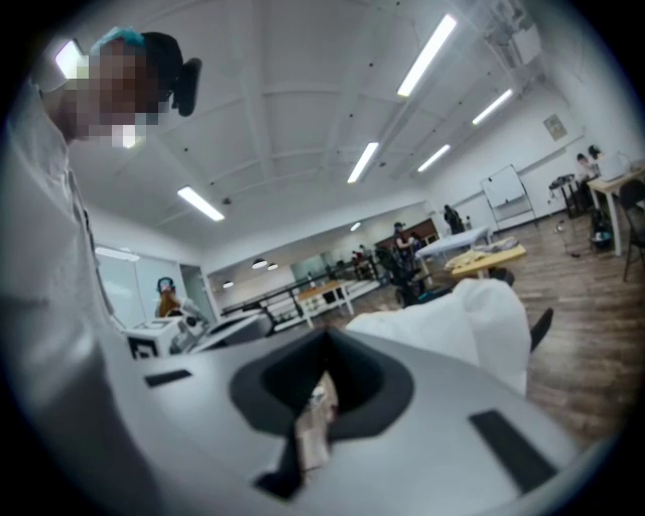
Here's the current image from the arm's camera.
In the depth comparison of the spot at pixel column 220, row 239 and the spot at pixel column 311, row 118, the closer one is the spot at pixel column 311, row 118.
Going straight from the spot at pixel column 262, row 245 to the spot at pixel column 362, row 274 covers 3.53 m.
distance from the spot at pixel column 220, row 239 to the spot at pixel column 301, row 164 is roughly 3.05 m
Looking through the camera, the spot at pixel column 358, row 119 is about 2.53 m away.
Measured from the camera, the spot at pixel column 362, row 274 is 5.43 m away.
